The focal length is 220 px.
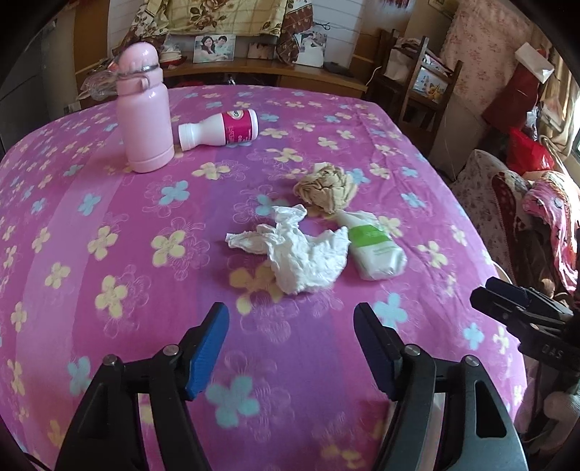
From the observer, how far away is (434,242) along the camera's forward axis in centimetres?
25.1

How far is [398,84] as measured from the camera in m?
0.962

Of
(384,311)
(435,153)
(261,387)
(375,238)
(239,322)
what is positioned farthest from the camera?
(435,153)

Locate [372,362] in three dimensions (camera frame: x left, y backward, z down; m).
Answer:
(-0.036, -0.084, 0.050)

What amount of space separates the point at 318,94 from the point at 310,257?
0.593m

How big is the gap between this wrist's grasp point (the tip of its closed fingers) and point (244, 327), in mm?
49

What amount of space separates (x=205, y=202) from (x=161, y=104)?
0.441 ft

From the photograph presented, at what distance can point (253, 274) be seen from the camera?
0.602ft

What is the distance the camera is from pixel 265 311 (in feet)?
0.547

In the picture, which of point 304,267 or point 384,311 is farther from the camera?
point 384,311

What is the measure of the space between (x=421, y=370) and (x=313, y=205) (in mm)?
204

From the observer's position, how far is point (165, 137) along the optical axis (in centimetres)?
21.8

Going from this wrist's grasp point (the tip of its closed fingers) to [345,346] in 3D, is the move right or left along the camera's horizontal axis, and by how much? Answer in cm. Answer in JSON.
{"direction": "right", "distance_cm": 4.4}

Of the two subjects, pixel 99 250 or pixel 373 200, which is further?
pixel 373 200

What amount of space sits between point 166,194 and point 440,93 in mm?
1632

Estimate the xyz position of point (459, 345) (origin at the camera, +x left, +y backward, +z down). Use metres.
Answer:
(-0.183, -0.171, 0.104)

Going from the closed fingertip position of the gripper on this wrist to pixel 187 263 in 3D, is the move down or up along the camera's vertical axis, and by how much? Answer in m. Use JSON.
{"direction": "up", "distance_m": 0.022}

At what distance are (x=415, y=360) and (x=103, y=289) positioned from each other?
8.93 inches

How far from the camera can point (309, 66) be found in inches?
43.28

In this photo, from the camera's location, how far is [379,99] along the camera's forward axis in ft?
3.958

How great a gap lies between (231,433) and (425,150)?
1669mm

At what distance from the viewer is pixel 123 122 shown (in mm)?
168

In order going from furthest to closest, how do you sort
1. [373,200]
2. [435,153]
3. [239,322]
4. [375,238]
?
[435,153] → [373,200] → [375,238] → [239,322]

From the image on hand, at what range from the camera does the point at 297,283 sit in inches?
6.21

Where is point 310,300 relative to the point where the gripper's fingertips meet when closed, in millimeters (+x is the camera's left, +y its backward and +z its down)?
(-17, -48, 7)

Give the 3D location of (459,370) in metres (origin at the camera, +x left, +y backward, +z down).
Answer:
(-0.068, -0.060, 0.049)

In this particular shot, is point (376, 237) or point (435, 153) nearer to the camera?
point (376, 237)
